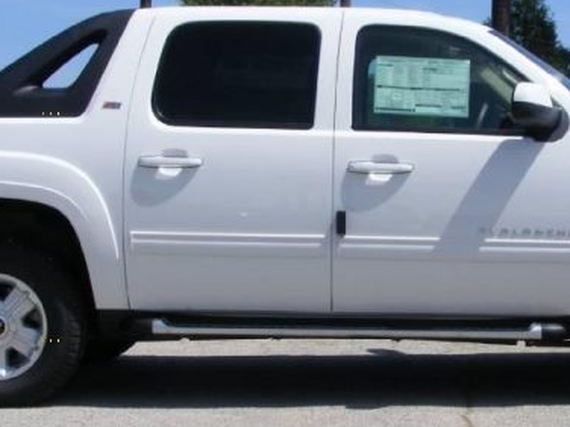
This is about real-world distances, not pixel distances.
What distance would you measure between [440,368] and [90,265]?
2452mm

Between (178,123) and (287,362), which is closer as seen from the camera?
(178,123)

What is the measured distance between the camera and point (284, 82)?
6532mm

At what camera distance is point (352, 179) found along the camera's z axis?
20.8ft

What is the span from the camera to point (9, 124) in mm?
6511

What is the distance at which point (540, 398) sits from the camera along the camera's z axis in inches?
268

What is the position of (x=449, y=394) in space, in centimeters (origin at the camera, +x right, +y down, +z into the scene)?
(91, 101, 697)

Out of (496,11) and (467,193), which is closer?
(467,193)

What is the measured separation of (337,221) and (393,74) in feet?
2.73

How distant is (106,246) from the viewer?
6.42 m

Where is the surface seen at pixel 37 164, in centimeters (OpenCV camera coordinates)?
(-124, -25, 642)

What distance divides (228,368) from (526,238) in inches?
93.7

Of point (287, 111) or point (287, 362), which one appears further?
point (287, 362)

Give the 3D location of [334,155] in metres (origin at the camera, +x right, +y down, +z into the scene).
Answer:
(0.25, -0.29, 6.35)

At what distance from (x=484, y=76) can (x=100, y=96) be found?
1.97m

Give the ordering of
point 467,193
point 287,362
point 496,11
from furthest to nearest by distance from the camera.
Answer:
point 496,11
point 287,362
point 467,193

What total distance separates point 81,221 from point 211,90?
0.95m

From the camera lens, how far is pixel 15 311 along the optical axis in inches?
260

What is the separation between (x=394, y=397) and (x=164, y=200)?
1.68 meters

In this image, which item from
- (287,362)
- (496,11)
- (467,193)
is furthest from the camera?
(496,11)

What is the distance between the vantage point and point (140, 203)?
6.41 meters

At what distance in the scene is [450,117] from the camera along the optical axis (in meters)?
6.45

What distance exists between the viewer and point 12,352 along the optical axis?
6.63 m
